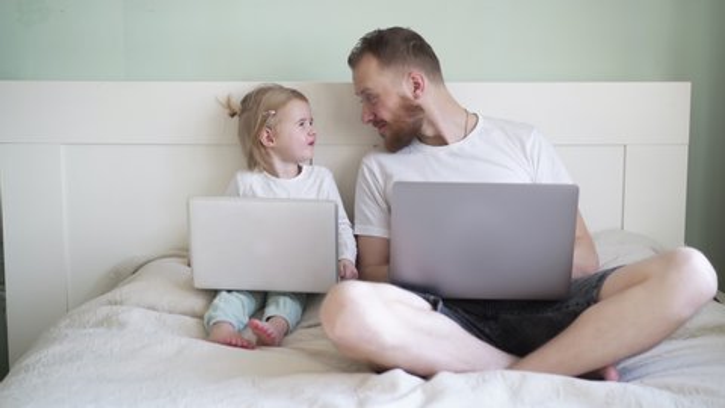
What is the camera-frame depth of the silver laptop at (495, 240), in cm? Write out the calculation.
Edge pixels: (389, 239), (574, 243)
Real span across the line of sight: about 27.8 cm
Span in pixels = sqrt((574 - 389)^2 + (243 - 239)^2) = 185 px
Focal length: about 630 px
Distance from the camera = focal length * real span / span in pixels = 630 * 27.8 / 185 = 94.7 cm
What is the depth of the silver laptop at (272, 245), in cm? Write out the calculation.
Edge pixels: (188, 241), (338, 246)
Real span across the line of sight: about 27.2 cm
Span in pixels = sqrt((338 - 188)^2 + (246 - 241)^2) = 150 px
Distance from the camera = focal length * real span / span in pixels = 630 * 27.2 / 150 = 114.2 cm
